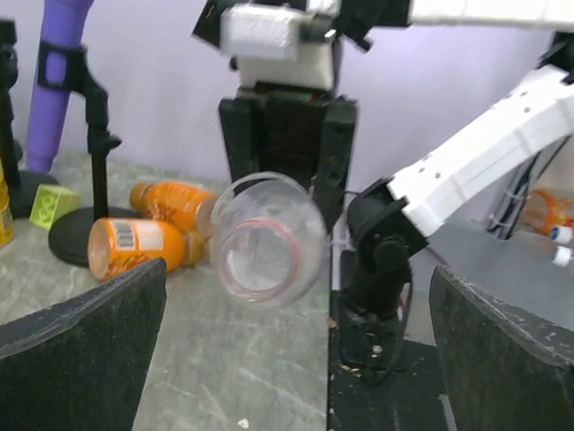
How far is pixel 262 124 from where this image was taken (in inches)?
11.98

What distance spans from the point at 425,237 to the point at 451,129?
336mm

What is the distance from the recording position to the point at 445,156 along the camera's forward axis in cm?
43.5

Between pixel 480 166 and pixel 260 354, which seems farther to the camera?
pixel 260 354

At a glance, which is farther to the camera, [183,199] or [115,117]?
[115,117]

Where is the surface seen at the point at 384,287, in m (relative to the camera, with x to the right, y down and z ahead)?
(0.106, 0.079, 0.486)

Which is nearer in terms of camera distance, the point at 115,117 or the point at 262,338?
the point at 262,338

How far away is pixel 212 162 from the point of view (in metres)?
0.783

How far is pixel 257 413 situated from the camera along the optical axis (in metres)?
0.397

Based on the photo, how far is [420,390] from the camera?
0.441m

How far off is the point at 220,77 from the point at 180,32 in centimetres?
8.5

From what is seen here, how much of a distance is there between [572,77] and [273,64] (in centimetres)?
28.0

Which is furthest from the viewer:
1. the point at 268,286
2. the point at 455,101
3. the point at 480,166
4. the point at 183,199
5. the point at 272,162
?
the point at 455,101

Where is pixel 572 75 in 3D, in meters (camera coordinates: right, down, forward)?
(0.254, -0.125, 0.382)

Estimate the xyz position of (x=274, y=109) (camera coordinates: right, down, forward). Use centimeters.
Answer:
(-0.8, -6.8, 29.4)

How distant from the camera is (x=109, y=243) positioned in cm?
46.0

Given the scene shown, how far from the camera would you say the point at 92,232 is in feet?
1.611

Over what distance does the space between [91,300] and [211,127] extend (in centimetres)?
66.6

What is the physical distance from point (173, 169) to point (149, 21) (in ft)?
0.786

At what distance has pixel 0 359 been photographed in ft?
0.247

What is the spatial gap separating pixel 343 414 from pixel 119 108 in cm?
58.9

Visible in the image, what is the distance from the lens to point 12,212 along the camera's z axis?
564 millimetres

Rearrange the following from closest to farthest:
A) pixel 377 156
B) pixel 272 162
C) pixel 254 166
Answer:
pixel 254 166 < pixel 272 162 < pixel 377 156
